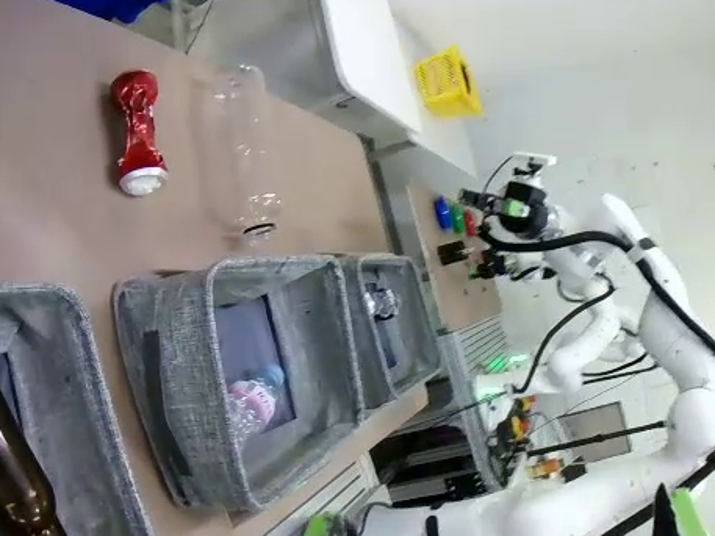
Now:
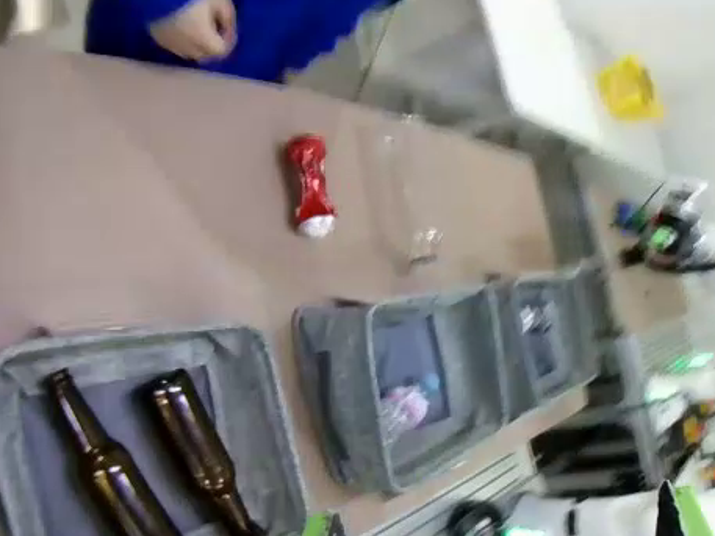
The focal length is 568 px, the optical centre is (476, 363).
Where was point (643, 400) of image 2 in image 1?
[473, 399]
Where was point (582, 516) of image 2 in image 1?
[442, 522]
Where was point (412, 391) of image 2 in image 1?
[255, 385]
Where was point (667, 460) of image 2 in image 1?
[498, 460]
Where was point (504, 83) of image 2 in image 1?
[336, 57]
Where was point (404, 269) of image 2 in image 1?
[237, 242]
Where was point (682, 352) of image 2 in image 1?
[500, 351]
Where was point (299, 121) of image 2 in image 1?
[128, 62]
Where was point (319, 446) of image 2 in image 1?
[153, 459]
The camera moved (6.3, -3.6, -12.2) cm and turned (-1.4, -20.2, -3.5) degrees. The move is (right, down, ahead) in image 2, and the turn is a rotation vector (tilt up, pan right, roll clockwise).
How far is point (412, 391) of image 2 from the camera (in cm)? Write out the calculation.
Match in image 1: (255, 385)
Lens distortion: too large to triangulate
Depth ≈ 72.6 cm
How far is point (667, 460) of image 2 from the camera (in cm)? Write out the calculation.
Match in image 1: (498, 460)
Lens distortion: too large to triangulate
Depth ≈ 218.3 cm
